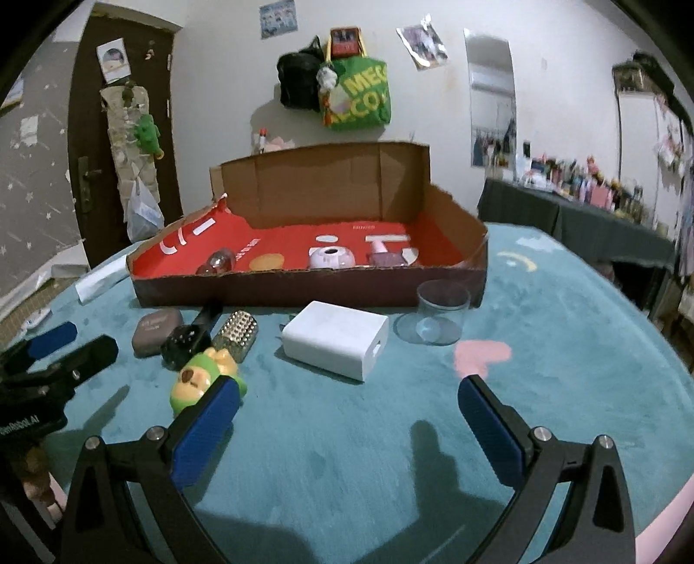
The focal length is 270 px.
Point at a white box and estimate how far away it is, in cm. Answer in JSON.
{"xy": [338, 339], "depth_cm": 15.7}
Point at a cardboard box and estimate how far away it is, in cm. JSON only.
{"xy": [319, 185], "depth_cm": 41.1}
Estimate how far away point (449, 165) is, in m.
1.220
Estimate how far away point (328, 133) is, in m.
1.183
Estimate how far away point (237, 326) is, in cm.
17.5
